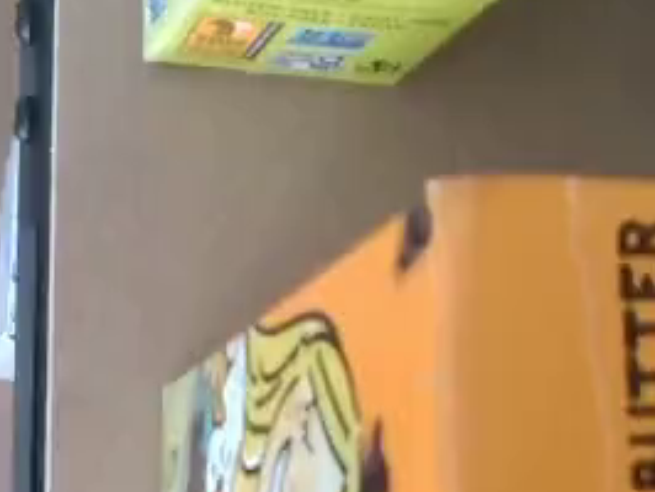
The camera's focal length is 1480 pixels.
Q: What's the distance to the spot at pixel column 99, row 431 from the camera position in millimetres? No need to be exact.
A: The depth is 259 mm.
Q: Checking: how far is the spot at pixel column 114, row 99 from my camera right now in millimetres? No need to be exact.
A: Its depth is about 273 mm.
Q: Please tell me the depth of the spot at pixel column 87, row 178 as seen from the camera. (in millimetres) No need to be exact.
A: 269 mm, roughly.
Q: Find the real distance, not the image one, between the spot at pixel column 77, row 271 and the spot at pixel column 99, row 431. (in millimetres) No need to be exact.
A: I'd say 29 mm.
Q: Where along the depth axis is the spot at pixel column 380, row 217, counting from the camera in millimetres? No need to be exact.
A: Looks like 283 mm.
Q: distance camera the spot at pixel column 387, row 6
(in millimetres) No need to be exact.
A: I'd estimate 249 mm.
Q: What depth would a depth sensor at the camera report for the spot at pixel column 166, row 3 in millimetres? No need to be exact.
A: It's about 259 mm away.
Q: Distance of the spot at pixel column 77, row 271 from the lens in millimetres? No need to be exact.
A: Close to 264 mm.
